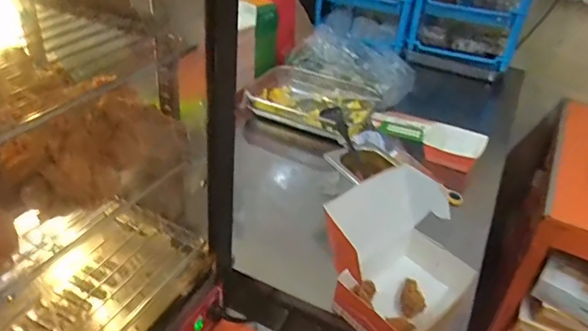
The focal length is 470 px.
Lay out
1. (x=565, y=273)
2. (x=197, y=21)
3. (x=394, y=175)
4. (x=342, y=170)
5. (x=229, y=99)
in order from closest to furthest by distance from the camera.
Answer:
(x=197, y=21) → (x=229, y=99) → (x=394, y=175) → (x=342, y=170) → (x=565, y=273)

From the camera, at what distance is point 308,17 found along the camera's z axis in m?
1.440

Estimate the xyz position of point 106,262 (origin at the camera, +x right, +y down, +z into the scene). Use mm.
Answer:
(-238, 124, 597)

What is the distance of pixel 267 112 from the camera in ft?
3.422

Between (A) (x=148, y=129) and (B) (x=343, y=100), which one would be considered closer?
(A) (x=148, y=129)

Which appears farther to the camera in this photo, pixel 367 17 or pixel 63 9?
pixel 367 17

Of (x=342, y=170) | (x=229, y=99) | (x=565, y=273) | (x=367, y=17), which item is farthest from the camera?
(x=367, y=17)

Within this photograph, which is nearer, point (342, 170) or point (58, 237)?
point (58, 237)

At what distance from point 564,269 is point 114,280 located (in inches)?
36.38

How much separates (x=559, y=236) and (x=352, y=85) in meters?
0.557

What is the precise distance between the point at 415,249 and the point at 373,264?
78 mm

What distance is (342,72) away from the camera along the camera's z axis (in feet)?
3.786

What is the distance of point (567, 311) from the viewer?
3.433 ft

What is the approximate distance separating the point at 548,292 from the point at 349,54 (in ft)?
2.488

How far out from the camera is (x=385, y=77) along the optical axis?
1190mm

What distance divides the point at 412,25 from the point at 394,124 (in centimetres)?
48.6

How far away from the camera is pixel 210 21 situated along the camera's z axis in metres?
0.422

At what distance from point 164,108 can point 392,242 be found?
0.418 meters

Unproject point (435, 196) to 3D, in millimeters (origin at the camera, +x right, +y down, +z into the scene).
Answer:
(214, 47, 710)

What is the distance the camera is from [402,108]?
4.274 feet

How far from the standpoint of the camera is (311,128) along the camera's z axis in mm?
1025

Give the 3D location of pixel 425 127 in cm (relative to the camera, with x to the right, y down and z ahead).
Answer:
(29.2, -8.4, 104.1)

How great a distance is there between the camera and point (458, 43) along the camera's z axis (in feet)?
4.619
